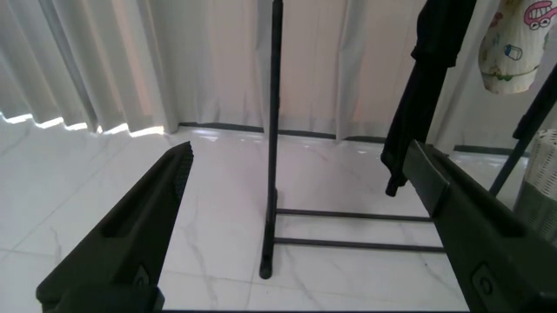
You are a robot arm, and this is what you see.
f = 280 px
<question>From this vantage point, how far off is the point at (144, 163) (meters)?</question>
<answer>1.35 m</answer>
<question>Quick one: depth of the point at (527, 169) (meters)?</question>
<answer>0.82 m</answer>
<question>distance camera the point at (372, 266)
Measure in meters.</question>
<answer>0.93 m</answer>
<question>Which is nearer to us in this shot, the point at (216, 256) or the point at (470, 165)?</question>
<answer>the point at (216, 256)</answer>
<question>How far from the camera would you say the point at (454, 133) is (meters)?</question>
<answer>1.43 m</answer>
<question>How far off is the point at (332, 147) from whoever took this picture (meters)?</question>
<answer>1.54 m</answer>
